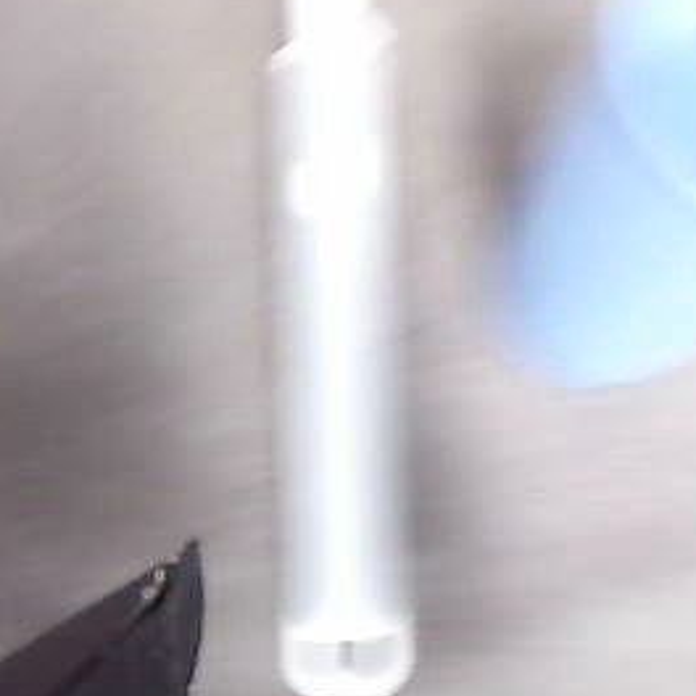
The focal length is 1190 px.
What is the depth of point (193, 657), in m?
0.13
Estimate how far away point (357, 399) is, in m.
0.30
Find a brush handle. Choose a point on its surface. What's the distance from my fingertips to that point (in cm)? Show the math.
Where the fingertips would meet: pixel (501, 588), depth ≈ 13.3 cm
Brush handle: pixel (344, 647), depth ≈ 27.4 cm
Ahead = object depth − fingertip depth = 27.4 − 13.3 = 14.1 cm
Right of the fingertips ≈ -3.6 cm
Down from the fingertips ≈ 4.2 cm
Distance = √(ahead² + right² + down²) = √(14.1² + (-3.6)² + 4.2²) = 15.1 cm
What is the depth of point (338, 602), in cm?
27.7
